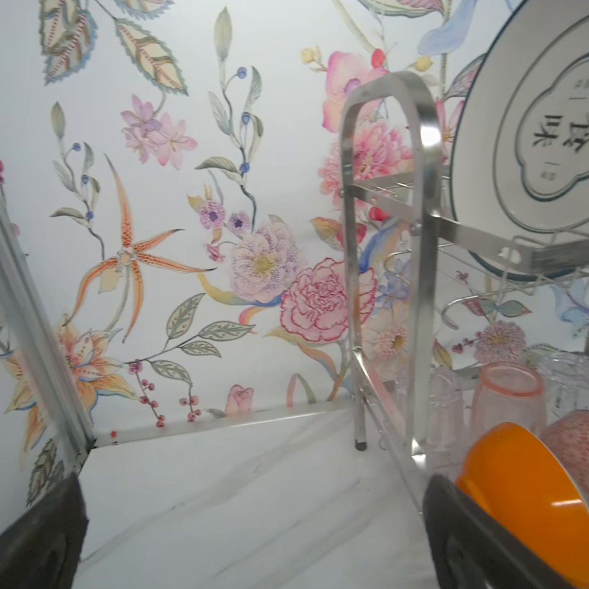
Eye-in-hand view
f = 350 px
The orange bowl at (515, 479) would fall on which page of a book spread, left or right, if the image is printed mirrored?
1: right
2: left
Answer: 2
If the orange bowl at (515, 479) must end up exactly halfway across the photo, which way does it travel, right or left?
1: right
2: left
Answer: 2
